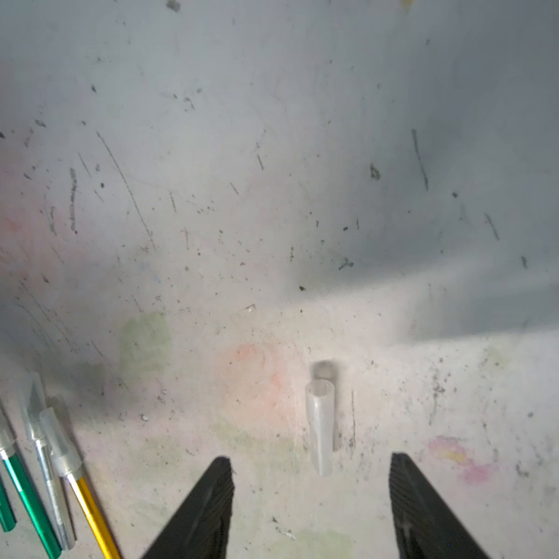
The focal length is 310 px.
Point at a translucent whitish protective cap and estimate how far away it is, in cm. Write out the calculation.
Position in the image: (64, 455)
Opposite edges: (42, 411), (72, 473)
Span in the image = √((72 − 42)² + (473 − 411)²) = 69 px
True span ≈ 4.4 cm
Depth = focal length × true span ÷ span in the image = 310 × 4.4 ÷ 69 = 19.8 cm
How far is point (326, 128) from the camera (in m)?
0.110
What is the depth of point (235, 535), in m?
0.189
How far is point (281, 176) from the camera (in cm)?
12.0
